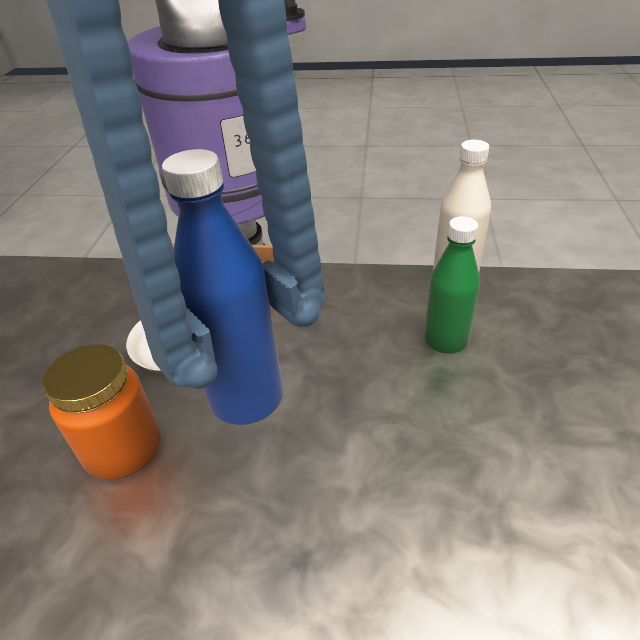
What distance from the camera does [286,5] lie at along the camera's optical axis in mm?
1093

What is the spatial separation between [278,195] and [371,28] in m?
4.35

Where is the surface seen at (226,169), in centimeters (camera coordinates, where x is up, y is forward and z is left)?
(30.1, 105.3, 18.7)

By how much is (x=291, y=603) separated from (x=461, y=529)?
177 millimetres

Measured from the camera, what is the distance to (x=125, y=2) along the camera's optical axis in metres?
4.13

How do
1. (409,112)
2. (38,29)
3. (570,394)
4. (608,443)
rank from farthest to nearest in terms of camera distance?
(38,29) > (409,112) > (570,394) > (608,443)

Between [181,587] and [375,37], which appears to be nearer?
[181,587]

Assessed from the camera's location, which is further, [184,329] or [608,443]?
[608,443]

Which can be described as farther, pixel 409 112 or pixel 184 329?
pixel 409 112

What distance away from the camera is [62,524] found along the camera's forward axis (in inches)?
21.28

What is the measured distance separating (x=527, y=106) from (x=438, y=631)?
3568 millimetres

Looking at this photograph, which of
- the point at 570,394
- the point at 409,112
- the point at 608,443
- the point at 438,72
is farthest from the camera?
the point at 438,72

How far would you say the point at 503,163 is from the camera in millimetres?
2807

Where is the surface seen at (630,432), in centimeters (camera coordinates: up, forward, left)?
(-12.6, 58.9, -34.8)

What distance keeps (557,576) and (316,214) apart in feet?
7.13

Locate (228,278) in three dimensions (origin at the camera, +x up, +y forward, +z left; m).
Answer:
(0.027, 0.345, 0.060)

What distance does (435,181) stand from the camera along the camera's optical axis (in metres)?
2.70

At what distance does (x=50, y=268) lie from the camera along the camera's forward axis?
88.3 cm

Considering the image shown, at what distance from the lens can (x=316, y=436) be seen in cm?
60.6

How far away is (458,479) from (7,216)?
9.141 ft

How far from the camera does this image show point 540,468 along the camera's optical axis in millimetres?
562

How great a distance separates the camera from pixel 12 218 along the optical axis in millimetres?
2625

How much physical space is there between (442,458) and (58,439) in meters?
0.45
